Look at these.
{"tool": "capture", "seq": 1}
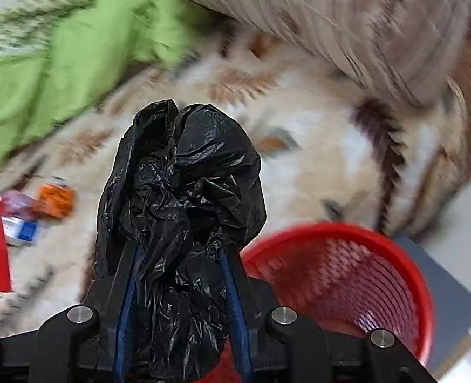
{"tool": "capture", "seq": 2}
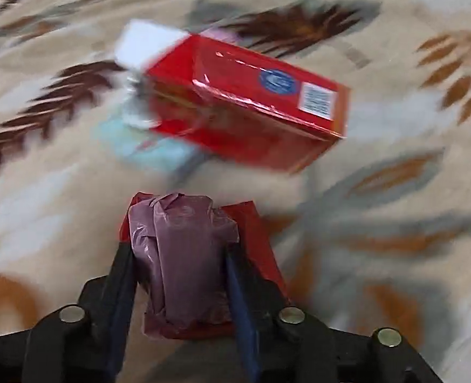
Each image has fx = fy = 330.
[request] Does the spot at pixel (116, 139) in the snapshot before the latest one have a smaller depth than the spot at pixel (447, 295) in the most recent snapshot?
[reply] no
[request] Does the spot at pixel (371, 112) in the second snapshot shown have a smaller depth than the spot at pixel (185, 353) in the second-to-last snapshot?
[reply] no
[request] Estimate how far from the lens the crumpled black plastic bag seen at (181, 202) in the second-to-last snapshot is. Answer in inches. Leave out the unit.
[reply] 4.6
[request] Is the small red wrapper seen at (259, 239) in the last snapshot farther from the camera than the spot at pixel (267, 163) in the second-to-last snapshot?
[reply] no
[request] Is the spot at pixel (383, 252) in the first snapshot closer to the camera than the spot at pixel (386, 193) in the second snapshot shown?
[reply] no
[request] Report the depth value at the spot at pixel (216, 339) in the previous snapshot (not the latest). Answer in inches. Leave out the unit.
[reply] 4.2
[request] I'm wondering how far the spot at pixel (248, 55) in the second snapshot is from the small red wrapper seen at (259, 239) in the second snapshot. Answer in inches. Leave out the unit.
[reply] 2.9
